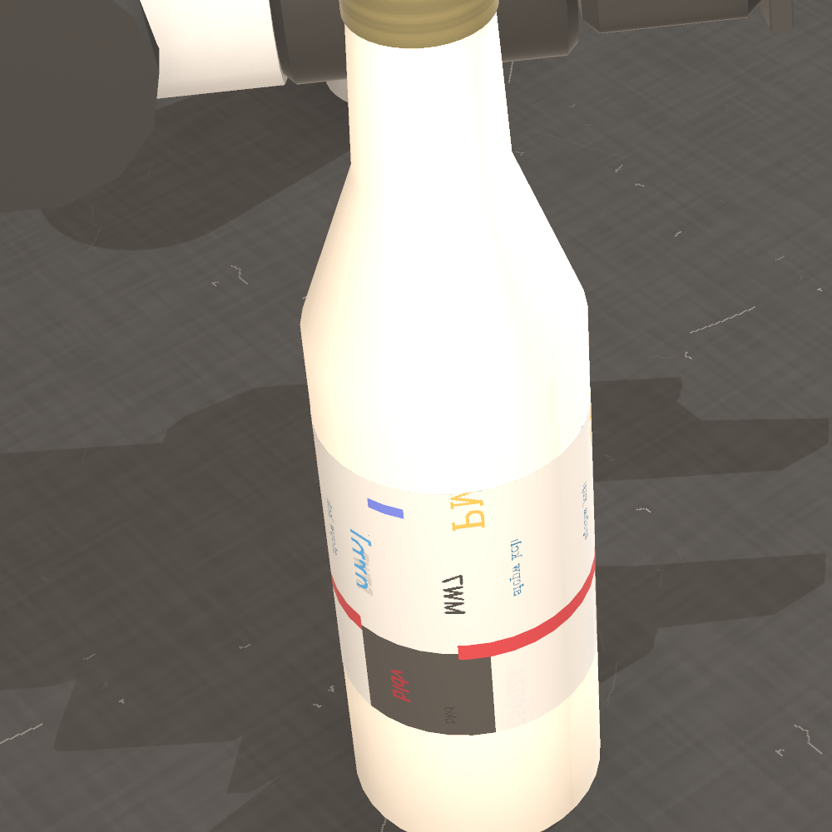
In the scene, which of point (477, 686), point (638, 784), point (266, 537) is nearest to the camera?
point (477, 686)

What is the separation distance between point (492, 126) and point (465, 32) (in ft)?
0.08

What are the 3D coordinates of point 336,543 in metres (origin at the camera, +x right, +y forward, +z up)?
(-0.017, 0.552, -0.028)

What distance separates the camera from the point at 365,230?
496 millimetres

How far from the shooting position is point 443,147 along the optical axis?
1.574 feet

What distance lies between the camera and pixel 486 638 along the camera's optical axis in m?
0.55

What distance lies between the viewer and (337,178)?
797 millimetres

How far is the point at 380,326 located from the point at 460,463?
0.03 metres

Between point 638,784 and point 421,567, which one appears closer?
point 421,567

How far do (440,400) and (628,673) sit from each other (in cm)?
15.4

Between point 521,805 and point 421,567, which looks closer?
point 421,567

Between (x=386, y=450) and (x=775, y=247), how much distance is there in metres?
0.27

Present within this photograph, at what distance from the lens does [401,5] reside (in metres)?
0.46

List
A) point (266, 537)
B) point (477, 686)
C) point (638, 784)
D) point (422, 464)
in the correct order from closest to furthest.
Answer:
1. point (422, 464)
2. point (477, 686)
3. point (638, 784)
4. point (266, 537)

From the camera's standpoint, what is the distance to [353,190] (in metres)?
0.50

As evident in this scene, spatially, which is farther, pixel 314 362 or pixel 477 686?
pixel 477 686

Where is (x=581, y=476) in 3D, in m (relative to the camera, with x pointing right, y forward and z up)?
(0.035, 0.540, -0.013)

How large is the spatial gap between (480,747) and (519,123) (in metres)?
0.29

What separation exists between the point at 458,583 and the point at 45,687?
0.499ft

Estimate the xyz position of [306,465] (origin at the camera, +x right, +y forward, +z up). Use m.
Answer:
(-0.030, 0.699, -0.014)

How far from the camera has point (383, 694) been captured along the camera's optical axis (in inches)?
22.46

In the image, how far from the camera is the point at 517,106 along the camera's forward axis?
82.0 centimetres

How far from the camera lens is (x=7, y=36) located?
0.63m
